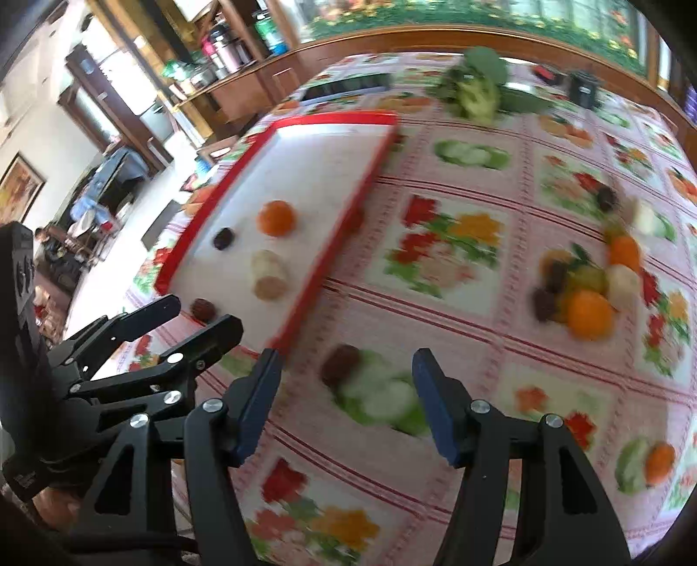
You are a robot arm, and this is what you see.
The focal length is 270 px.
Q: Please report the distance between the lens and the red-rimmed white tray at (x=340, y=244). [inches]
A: Its depth is about 8.5 inches.
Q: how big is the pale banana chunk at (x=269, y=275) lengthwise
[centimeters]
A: I'd say 4.3 centimeters.
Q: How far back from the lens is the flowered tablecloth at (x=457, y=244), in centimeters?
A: Maybe 19.9 centimeters.
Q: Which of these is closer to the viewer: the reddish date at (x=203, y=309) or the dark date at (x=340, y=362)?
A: the dark date
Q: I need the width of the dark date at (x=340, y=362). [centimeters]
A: 2.3 centimeters
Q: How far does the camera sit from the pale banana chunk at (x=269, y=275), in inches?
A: The camera is 8.1 inches from the pale banana chunk at (x=269, y=275).
